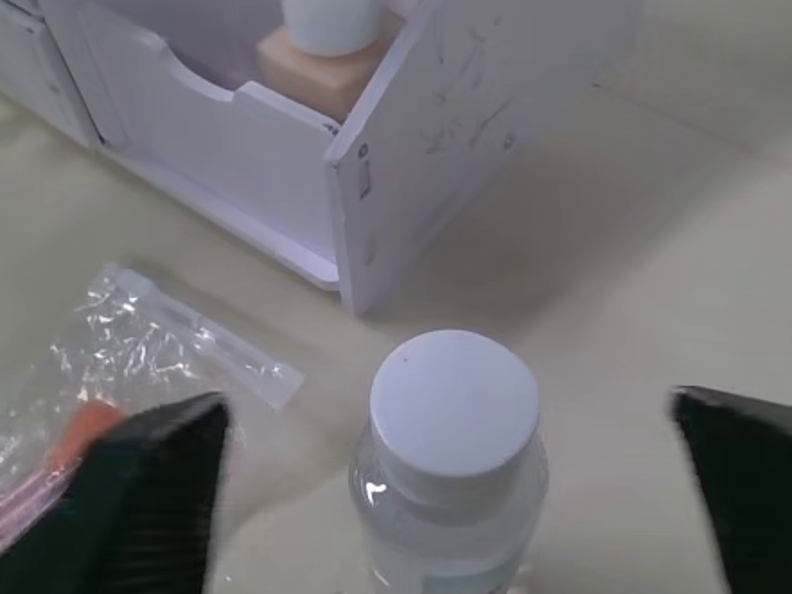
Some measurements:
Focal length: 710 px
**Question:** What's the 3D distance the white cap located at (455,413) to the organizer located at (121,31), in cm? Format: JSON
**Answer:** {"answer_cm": 16.9}

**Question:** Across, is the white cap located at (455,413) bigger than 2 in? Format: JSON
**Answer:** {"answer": false}

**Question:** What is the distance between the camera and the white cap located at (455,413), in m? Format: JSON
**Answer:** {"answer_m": 0.098}

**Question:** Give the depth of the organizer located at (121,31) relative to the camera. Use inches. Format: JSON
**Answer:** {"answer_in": 8.0}

